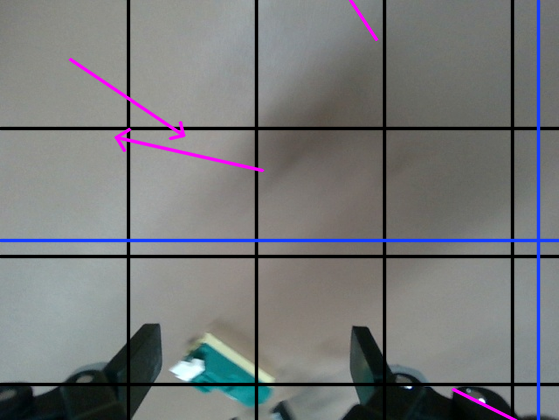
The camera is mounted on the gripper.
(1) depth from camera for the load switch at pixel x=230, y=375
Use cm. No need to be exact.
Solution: Depth: 42 cm.
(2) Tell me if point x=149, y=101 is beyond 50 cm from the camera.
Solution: no
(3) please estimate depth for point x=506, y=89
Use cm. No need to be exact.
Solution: About 26 cm from the camera.
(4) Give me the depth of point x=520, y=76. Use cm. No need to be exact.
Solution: It's 26 cm away.
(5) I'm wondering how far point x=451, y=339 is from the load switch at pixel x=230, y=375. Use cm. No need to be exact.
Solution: About 27 cm, straight-line.
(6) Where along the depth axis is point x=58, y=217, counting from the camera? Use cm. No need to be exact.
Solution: Somewhere near 36 cm.
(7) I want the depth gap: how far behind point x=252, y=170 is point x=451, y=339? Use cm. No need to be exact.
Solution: Estimated 8 cm.
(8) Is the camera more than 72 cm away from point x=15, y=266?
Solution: no
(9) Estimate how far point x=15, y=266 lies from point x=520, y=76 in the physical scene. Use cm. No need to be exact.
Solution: 56 cm
